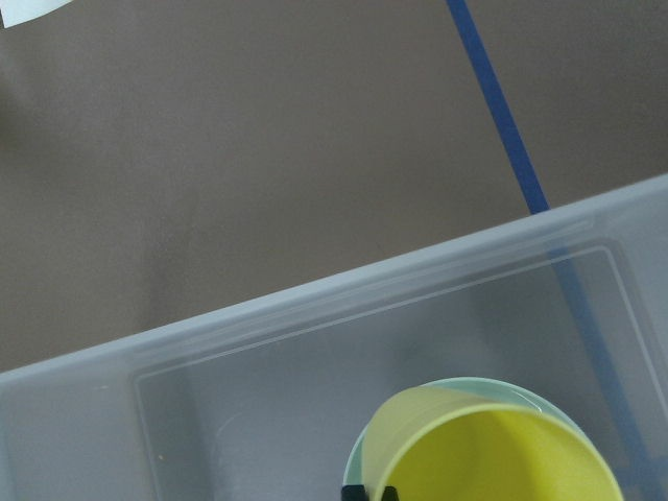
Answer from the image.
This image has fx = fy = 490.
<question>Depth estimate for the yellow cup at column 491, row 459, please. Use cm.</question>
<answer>23.5</answer>
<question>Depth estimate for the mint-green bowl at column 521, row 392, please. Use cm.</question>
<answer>25.4</answer>
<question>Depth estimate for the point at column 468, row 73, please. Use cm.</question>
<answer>28.2</answer>
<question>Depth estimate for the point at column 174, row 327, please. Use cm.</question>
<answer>19.8</answer>
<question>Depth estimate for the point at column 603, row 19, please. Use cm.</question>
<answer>26.9</answer>
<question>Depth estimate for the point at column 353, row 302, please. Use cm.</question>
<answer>28.4</answer>
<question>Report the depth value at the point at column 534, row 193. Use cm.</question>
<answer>26.9</answer>
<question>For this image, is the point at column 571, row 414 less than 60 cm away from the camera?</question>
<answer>Yes.</answer>
